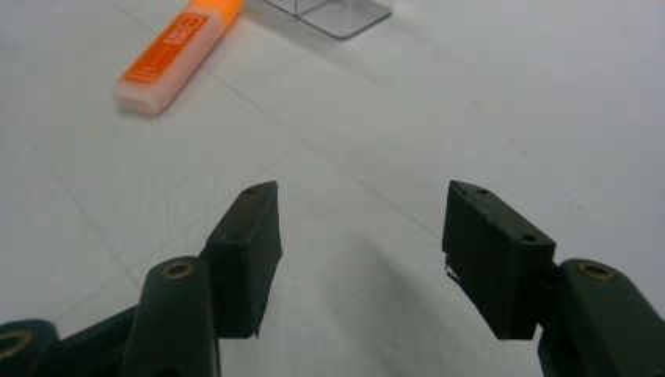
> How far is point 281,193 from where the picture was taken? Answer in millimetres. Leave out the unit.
149
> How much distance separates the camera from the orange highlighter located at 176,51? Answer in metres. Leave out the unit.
0.182
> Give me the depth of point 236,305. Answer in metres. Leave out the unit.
0.071
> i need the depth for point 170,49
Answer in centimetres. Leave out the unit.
18.2
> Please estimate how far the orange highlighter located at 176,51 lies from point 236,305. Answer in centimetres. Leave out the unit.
16.1
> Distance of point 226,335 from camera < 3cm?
nope
